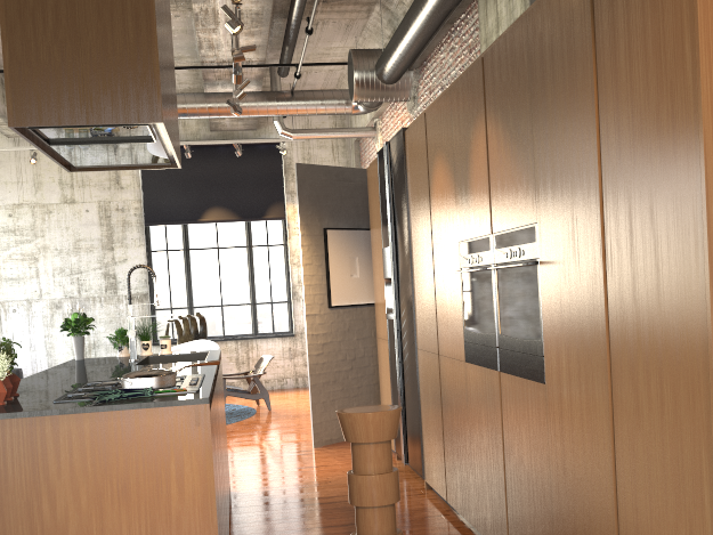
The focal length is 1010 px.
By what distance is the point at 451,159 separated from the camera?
266 inches

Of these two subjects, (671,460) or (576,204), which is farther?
(576,204)

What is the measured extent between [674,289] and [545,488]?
1896 millimetres

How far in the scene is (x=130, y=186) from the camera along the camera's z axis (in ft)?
59.6

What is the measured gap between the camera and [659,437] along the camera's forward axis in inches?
140

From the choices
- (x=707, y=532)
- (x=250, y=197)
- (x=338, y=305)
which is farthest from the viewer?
(x=250, y=197)

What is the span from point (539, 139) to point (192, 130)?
556 inches

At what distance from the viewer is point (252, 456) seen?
10740 mm

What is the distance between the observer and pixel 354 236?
462 inches

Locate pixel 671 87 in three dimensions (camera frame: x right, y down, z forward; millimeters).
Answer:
(1052, -601, 3373)

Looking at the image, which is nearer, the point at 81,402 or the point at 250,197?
the point at 81,402

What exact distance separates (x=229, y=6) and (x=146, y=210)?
812 cm

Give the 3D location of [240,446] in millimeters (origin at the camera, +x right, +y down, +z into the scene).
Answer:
(-1330, 2051, 11549)

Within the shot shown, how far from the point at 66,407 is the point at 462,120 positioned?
310 centimetres

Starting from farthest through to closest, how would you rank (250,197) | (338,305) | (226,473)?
(250,197) > (338,305) > (226,473)

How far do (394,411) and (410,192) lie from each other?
271 cm

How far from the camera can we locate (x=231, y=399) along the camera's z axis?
17.0 metres

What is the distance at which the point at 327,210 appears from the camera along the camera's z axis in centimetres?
1147

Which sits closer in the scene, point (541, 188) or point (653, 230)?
point (653, 230)

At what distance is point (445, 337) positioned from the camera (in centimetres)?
726

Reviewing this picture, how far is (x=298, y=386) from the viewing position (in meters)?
18.4

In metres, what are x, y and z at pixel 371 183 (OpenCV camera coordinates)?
(0.16, -0.87, 10.60)

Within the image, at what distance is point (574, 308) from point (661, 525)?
115 cm
